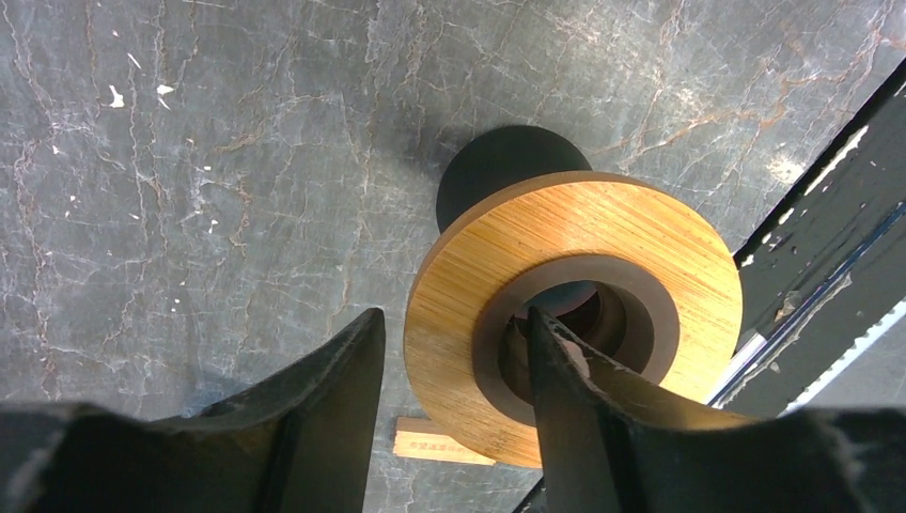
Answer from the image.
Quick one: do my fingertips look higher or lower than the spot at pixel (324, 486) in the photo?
Higher

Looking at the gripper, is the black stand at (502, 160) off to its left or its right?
Right

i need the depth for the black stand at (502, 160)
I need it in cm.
22.9cm

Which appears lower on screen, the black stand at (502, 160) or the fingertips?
The fingertips

